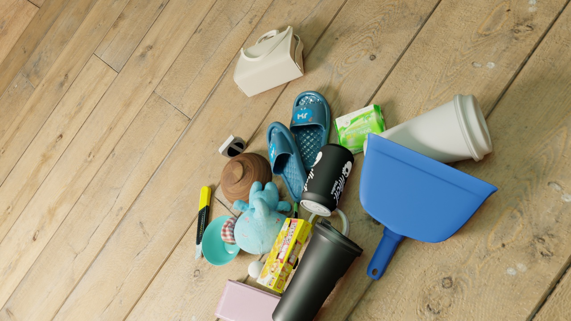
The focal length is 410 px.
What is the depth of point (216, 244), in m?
0.98
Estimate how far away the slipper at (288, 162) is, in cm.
97.4
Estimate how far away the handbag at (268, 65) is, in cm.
113.2
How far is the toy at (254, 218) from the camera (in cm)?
93.8
